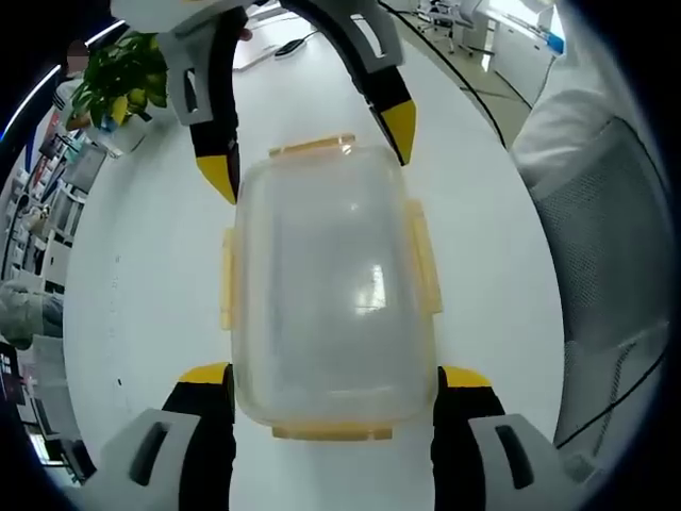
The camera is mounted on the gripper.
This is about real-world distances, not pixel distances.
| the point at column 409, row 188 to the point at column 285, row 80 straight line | 0.33 metres |
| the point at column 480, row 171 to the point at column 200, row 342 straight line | 0.34 metres |
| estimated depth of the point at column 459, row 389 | 0.08 metres |
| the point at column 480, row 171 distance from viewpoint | 0.19 metres |
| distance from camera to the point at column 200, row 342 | 0.19 metres |
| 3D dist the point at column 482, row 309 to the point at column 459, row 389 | 0.11 metres |
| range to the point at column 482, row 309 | 0.16 metres |
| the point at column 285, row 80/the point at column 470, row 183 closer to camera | the point at column 470, row 183 |
